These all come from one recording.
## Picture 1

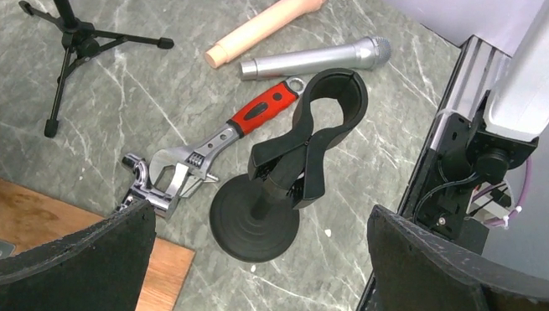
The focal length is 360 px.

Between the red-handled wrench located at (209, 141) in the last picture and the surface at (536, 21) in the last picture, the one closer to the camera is the surface at (536, 21) in the last picture.
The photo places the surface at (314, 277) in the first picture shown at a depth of 435 mm.
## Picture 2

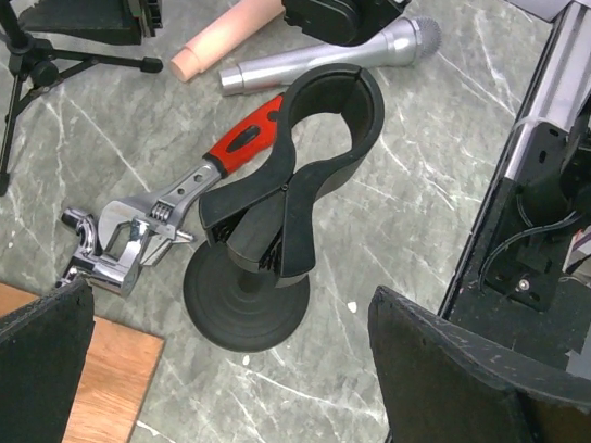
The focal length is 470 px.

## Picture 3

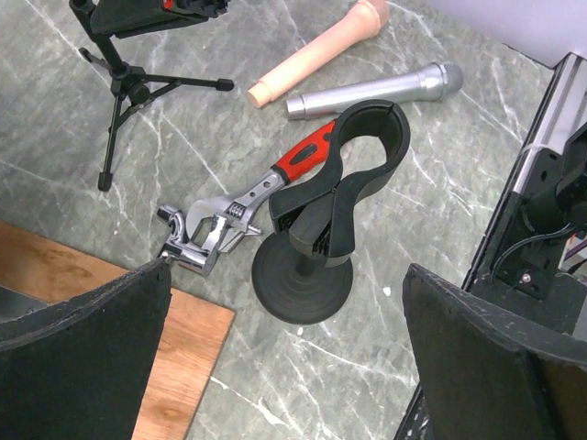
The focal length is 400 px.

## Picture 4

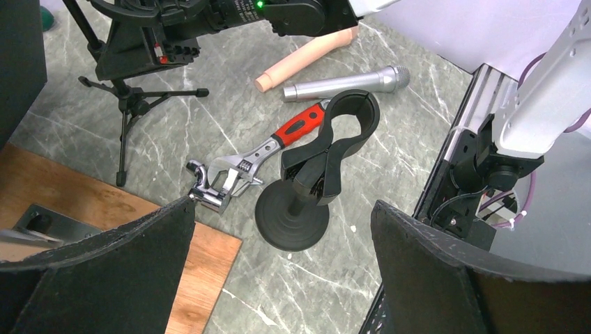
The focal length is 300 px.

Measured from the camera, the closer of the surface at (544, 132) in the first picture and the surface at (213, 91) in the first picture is the surface at (213, 91) in the first picture.
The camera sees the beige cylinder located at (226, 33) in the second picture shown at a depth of 470 mm.
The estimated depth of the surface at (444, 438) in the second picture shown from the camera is 94 mm.
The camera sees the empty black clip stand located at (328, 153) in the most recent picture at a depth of 233 mm.
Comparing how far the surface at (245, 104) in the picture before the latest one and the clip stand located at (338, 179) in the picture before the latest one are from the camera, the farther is the surface at (245, 104) in the picture before the latest one.
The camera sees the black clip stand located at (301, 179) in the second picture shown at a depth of 192 mm.
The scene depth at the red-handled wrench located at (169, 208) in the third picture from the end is 410 mm.
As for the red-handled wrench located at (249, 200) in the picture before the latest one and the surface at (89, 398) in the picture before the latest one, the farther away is the red-handled wrench located at (249, 200) in the picture before the latest one.
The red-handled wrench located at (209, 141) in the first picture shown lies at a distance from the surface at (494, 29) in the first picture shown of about 543 mm.
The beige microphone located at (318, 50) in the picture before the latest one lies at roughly 512 mm from the camera.
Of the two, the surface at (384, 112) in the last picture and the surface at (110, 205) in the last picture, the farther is the surface at (384, 112) in the last picture.
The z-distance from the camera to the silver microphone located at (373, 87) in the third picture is 497 mm.
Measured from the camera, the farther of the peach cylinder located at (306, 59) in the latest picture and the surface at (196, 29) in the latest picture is the peach cylinder located at (306, 59) in the latest picture.
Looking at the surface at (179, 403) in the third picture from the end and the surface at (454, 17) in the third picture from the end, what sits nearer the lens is the surface at (179, 403) in the third picture from the end.
